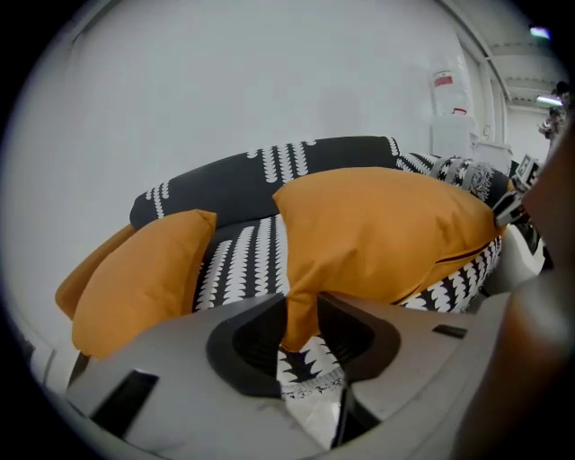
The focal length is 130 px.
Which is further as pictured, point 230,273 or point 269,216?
point 269,216

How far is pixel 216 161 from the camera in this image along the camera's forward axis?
485mm

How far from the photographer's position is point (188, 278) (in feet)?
0.574

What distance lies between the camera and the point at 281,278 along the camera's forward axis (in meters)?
0.216

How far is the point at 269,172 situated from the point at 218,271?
398 millimetres

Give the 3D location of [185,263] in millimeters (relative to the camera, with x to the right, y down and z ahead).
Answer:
(-177, 59, 182)

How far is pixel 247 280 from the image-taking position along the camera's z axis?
229 millimetres

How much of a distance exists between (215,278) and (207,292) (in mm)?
38

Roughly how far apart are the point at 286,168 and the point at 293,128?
0.660 feet

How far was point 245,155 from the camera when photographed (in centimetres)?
48.7

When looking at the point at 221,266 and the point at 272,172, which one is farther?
the point at 272,172

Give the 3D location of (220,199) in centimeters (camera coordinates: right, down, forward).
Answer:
(-29.4, -11.1, 49.6)

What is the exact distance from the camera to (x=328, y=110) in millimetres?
492

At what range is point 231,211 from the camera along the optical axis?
1.679 ft

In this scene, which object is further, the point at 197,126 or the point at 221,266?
the point at 197,126

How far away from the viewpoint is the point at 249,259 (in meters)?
0.288

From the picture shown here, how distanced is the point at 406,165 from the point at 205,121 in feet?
3.041
